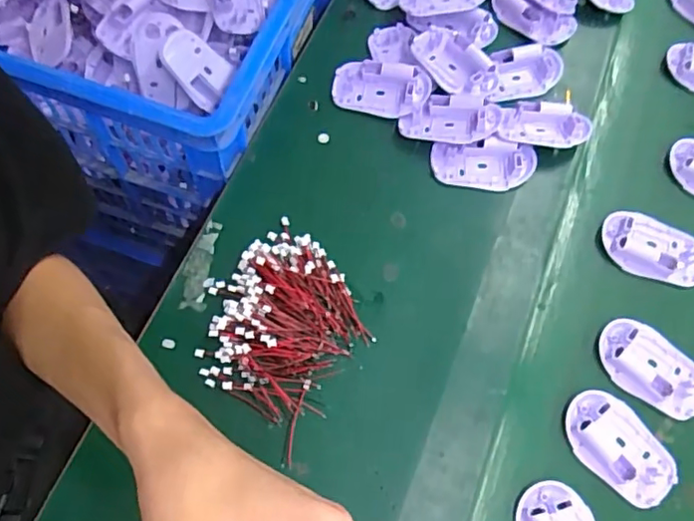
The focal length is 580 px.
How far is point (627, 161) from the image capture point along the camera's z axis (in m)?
0.578

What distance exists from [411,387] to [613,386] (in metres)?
0.172

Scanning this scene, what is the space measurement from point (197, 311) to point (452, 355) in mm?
221

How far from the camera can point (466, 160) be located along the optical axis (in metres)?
0.557

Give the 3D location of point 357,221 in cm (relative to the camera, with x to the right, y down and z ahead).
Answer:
(1.0, -3.6, 53.3)

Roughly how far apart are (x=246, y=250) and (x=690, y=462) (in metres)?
0.406

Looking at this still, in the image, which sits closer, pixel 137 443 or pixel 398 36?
pixel 137 443

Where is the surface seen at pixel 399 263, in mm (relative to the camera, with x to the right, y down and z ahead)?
(47, 3, 519)

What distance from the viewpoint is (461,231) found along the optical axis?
532mm

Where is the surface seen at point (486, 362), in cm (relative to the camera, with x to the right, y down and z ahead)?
(11.7, 8.6, 48.6)

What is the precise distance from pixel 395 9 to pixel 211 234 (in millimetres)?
311

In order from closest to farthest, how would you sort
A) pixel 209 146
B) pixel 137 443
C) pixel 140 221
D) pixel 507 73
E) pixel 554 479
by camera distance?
1. pixel 137 443
2. pixel 554 479
3. pixel 209 146
4. pixel 507 73
5. pixel 140 221

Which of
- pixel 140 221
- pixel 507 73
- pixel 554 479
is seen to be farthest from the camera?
pixel 140 221

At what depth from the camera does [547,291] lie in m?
0.522

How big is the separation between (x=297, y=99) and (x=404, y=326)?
259 mm

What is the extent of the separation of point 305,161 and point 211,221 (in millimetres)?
110

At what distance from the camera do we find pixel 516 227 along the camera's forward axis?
53.6 cm

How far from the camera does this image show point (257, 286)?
487 millimetres

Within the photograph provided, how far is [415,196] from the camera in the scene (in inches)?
21.53

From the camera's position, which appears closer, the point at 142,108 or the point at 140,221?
the point at 142,108

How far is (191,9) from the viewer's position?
2.012 ft

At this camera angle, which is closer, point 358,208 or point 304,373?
point 304,373

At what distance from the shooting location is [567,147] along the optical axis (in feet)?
1.825
